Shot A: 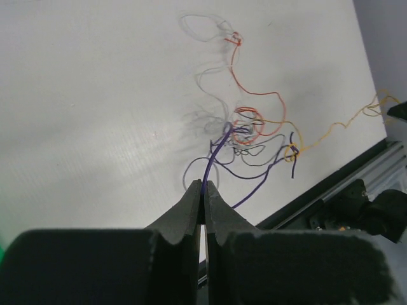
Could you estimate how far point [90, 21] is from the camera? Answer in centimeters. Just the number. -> 35
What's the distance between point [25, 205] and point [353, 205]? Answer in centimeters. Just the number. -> 58
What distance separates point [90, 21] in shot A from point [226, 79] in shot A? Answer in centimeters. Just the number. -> 23
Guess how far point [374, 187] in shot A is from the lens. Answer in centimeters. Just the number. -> 63
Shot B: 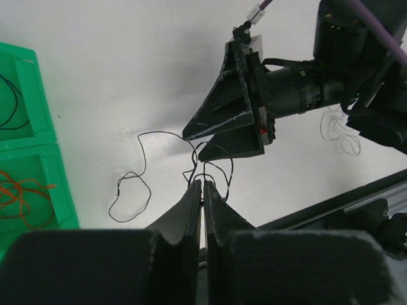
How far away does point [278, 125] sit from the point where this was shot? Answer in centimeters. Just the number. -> 49
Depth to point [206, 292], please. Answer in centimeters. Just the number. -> 7
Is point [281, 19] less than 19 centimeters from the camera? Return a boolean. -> False
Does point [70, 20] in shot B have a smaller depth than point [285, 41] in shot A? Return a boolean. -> True
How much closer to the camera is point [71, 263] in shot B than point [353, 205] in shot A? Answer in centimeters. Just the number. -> 49
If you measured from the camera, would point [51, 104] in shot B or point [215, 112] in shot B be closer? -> point [215, 112] in shot B
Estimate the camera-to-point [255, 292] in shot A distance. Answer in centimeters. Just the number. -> 3
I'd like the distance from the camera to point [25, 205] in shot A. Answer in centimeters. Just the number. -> 31
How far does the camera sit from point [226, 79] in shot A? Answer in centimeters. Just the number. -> 44
